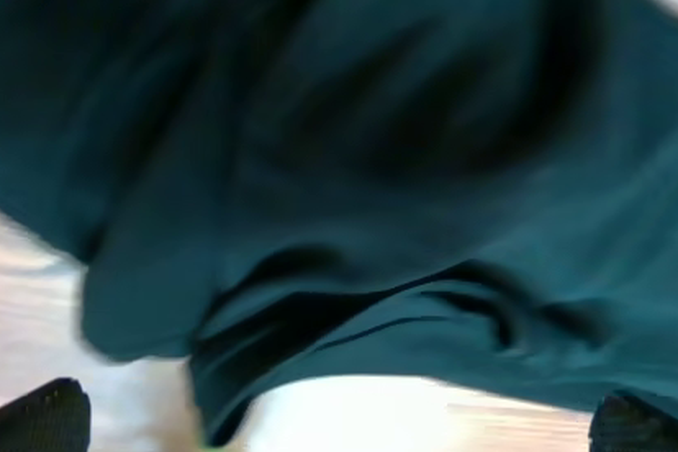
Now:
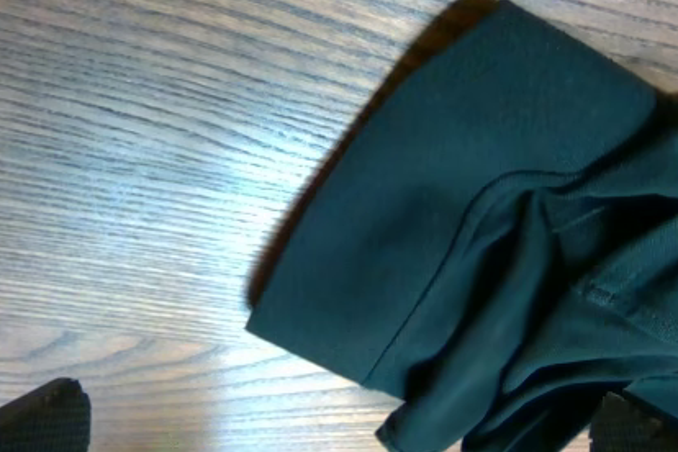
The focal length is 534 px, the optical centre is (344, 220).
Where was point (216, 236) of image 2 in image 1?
hidden
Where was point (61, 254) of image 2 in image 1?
hidden
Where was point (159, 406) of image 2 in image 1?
hidden
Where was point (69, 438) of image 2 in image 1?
on the gripper
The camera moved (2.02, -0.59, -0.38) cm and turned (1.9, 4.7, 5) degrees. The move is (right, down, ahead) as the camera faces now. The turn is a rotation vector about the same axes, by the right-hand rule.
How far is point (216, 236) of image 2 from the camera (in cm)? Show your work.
Same point in image 1: hidden, so can't triangulate
Depth by eye ≈ 20.0 cm
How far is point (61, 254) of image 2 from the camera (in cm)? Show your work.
Same point in image 1: hidden, so can't triangulate
Depth by eye ≈ 19.6 cm
